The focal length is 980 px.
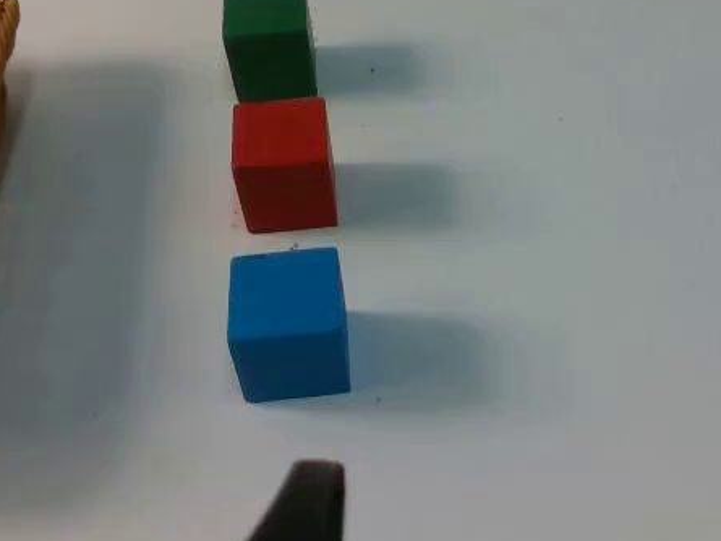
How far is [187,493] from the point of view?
0.429 metres

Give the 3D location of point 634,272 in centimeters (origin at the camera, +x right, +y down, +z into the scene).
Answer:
(13.4, 0.1, 48.2)

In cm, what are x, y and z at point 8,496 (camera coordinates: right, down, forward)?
(-15.2, 9.8, 43.6)

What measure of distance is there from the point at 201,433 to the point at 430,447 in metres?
0.103

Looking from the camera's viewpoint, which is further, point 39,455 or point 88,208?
point 88,208

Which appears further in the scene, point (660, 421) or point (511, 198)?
point (511, 198)

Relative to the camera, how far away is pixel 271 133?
48.7cm

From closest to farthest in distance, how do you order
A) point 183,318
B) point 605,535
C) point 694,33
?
point 605,535, point 183,318, point 694,33

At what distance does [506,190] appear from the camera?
0.522 meters

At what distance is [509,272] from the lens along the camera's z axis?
1.599 ft

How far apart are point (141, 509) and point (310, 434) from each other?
0.255 ft

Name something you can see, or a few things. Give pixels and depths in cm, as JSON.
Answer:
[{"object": "blue cube", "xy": [289, 324], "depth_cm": 41.4}]

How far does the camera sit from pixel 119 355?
475 mm

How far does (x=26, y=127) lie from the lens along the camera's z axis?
0.576m

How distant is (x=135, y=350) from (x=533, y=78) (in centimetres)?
27.5

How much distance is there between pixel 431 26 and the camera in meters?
0.609

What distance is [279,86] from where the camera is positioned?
1.814ft

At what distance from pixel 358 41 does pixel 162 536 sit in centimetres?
32.4
